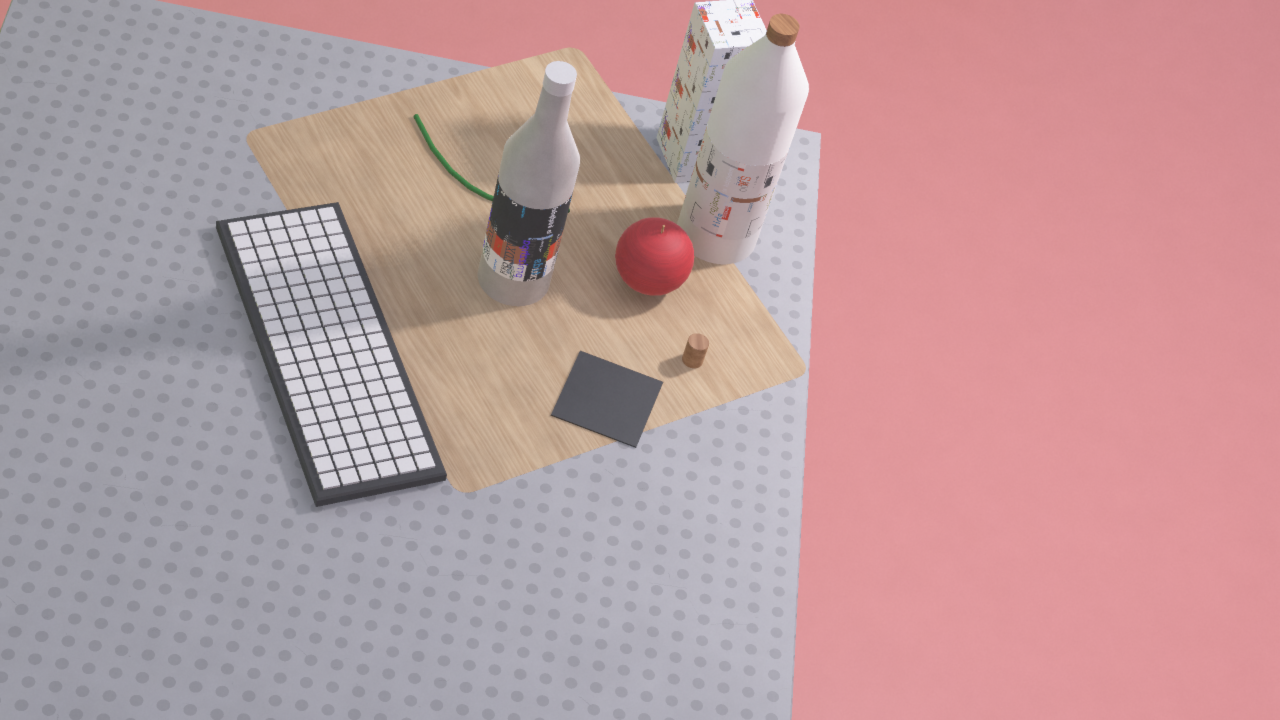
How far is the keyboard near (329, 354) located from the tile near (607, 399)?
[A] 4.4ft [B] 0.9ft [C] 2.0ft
B
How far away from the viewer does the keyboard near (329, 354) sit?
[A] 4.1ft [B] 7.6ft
B
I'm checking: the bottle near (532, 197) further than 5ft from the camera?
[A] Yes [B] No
A
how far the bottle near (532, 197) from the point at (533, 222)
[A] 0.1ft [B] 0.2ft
A
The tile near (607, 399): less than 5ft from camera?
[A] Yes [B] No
B
